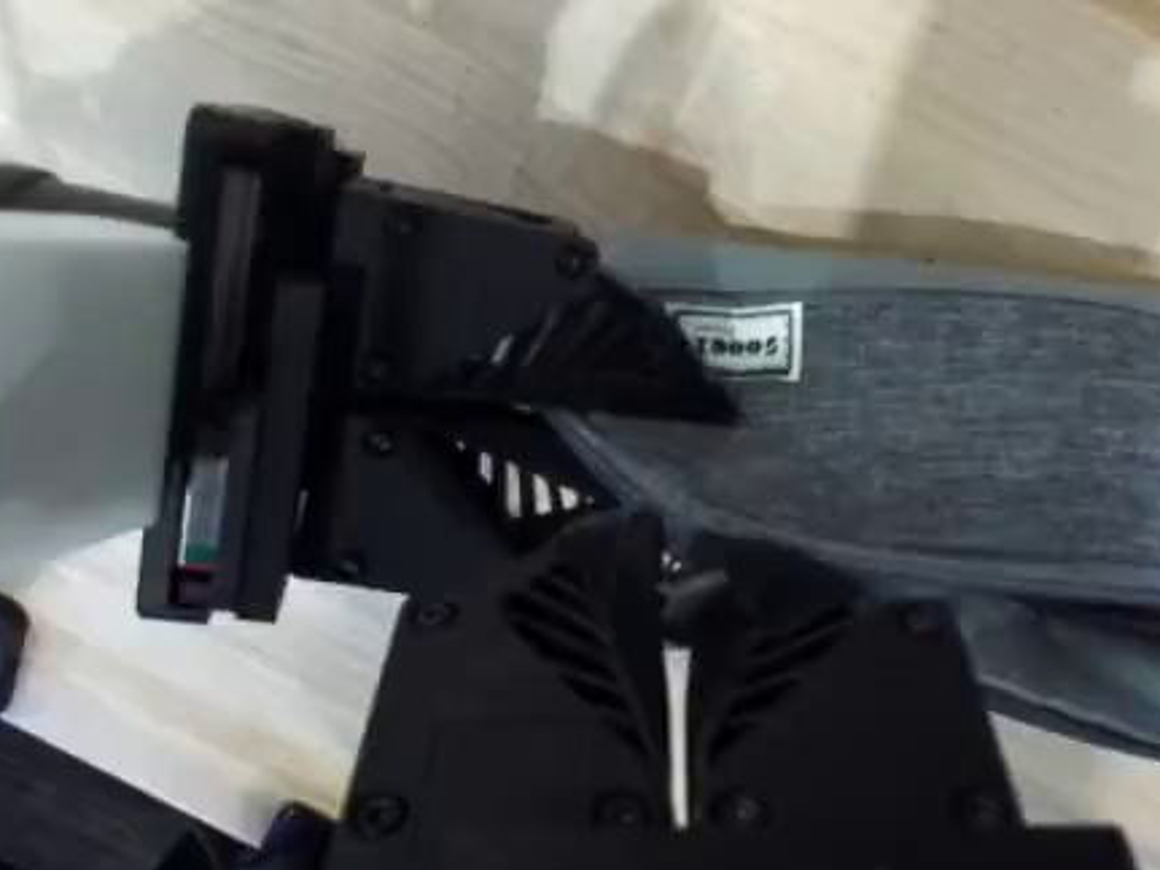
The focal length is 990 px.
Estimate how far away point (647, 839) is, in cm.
10.3
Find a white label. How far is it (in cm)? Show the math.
Location: (746, 338)
Endpoints: (734, 308), (734, 375)
Size in the image = 375 − 308 = 67 px
Real size ≈ 1.7 cm
Depth = focal length × real size ÷ size in the image = 990 × 1.7 ÷ 67 = 25.1 cm
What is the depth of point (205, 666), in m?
0.404
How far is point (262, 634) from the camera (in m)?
0.391
